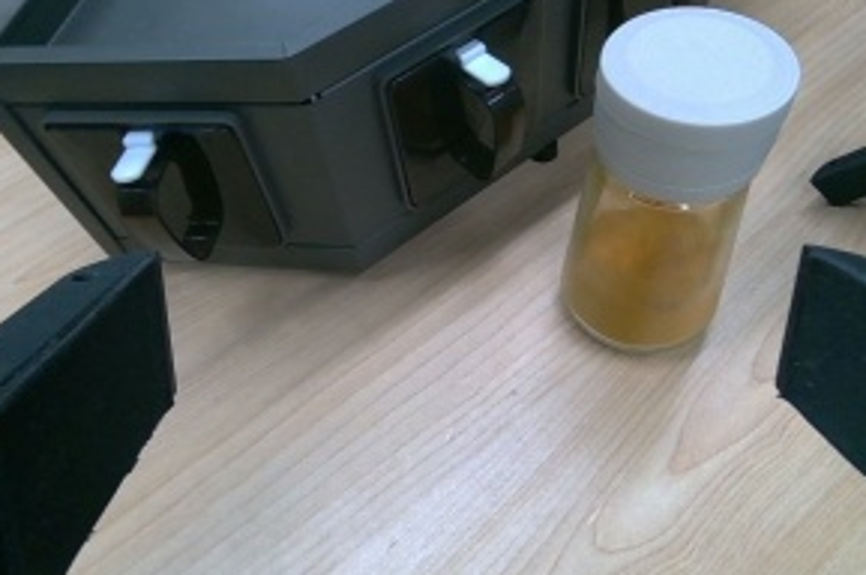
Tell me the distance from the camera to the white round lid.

0.190 m

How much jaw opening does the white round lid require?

0.052 m

